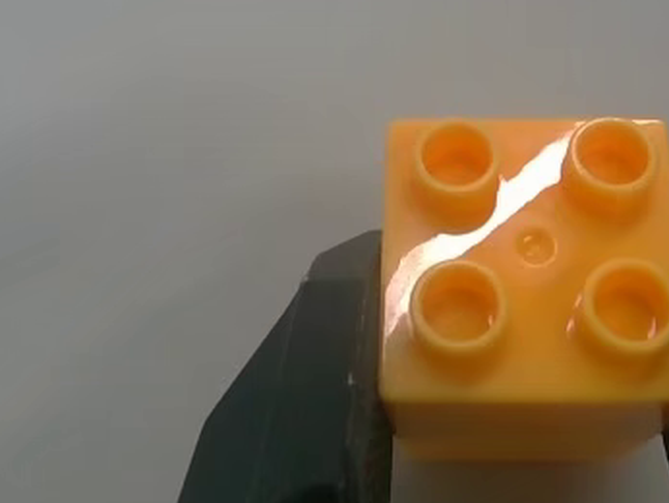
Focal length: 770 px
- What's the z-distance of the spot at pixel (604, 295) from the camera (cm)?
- approximately 7.4 centimetres
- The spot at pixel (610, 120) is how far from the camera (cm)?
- approximately 8.1 centimetres
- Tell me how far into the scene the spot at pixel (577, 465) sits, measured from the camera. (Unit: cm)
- approximately 8.9 centimetres
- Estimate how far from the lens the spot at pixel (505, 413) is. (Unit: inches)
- approximately 3.0 inches
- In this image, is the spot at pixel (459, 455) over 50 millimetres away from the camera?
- yes
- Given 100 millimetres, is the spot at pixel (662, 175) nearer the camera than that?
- yes
